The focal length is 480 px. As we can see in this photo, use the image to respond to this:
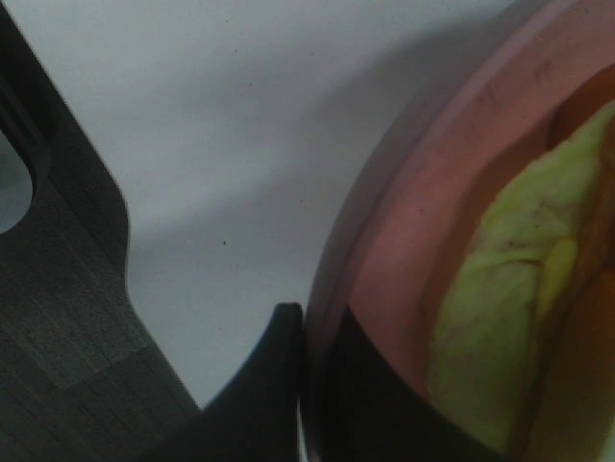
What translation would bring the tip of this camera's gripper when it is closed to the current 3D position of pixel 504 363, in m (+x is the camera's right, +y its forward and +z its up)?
(0.055, 0.015, -0.011)

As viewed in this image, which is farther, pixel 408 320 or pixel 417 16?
pixel 417 16

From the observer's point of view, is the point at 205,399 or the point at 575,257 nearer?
the point at 575,257

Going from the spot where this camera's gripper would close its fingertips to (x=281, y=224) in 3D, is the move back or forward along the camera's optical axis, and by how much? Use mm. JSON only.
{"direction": "forward", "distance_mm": 121}

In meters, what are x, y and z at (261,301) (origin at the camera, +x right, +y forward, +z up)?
(-0.024, 0.254, -0.048)

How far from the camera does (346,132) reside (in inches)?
9.17

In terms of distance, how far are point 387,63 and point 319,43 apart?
0.035m

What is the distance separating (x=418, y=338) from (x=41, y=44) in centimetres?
17.2

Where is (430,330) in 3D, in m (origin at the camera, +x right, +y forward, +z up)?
(0.034, 0.134, -0.033)

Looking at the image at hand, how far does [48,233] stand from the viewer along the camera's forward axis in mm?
1026

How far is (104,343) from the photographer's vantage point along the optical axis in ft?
3.816

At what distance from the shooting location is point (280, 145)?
22.6cm

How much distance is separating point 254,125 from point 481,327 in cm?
13.3

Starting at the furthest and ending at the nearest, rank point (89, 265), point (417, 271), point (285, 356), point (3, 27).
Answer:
1. point (89, 265)
2. point (3, 27)
3. point (417, 271)
4. point (285, 356)

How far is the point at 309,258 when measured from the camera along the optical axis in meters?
0.254

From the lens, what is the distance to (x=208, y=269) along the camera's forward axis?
238mm

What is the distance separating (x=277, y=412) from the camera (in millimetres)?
74

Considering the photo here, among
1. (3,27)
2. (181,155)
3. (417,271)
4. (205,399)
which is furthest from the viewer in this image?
(3,27)

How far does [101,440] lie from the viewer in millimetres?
1270

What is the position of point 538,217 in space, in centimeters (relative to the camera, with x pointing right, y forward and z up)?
(6.1, 12.7, -0.1)

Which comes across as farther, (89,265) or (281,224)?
(89,265)

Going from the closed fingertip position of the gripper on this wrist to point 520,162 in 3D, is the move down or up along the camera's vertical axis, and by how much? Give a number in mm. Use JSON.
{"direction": "up", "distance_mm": 44}

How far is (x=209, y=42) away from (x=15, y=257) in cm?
102.0

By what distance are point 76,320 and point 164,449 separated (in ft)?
3.931

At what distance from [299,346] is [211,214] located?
144 millimetres

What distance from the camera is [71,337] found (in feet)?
3.723

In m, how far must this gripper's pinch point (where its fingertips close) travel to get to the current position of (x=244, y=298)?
0.135
